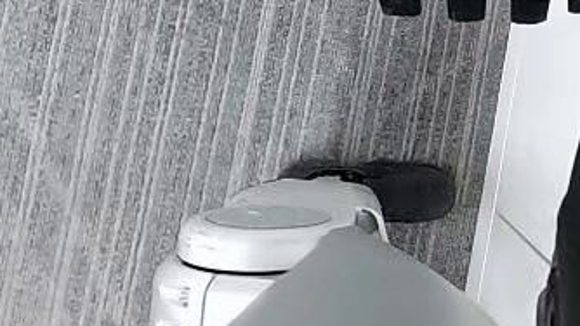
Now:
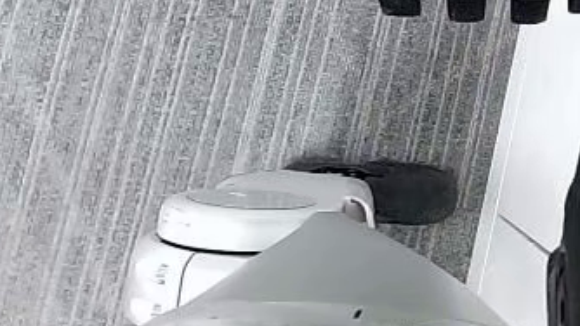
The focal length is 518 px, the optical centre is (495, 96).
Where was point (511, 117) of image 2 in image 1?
[506, 113]
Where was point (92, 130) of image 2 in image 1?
[88, 142]
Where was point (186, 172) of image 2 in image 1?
[185, 179]
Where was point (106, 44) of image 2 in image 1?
[96, 55]
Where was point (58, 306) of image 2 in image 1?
[65, 316]
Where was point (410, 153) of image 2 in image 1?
[407, 152]
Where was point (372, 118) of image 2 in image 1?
[367, 119]
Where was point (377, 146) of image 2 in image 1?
[374, 146]
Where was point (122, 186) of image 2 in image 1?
[122, 196]
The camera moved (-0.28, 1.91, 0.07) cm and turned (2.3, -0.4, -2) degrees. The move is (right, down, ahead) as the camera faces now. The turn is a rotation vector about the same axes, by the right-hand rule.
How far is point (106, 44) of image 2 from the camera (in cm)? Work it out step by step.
In image 1: (96, 55)
Lens distortion: small
With the camera's turn undone = (96, 55) rotated by (-2.3, 0.4, 2) degrees = (104, 62)
Disparity in y = 62 - 44 = 18 px
Pixels from centre = 62 - 96 = -34 px
Depth = (focal length * move down - pixels from centre * move ahead) / disparity = (518 * 1.91 - (-34) * 0.07) / 18 = (989.38 - (-2.38)) / 18 = 991.76 / 18 = 55.1 cm
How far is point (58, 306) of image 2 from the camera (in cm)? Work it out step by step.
In image 1: (65, 316)
Lens distortion: small
With the camera's turn undone = (65, 316) rotated by (-2.3, 0.4, 2) degrees = (56, 324)
Disparity in y = 324 - 306 = 18 px
Pixels from centre = 324 - 96 = 228 px
Depth = (focal length * move down - pixels from centre * move ahead) / disparity = (518 * 1.91 - 228 * 0.07) / 18 = (989.38 - 15.96) / 18 = 973.42 / 18 = 54.1 cm
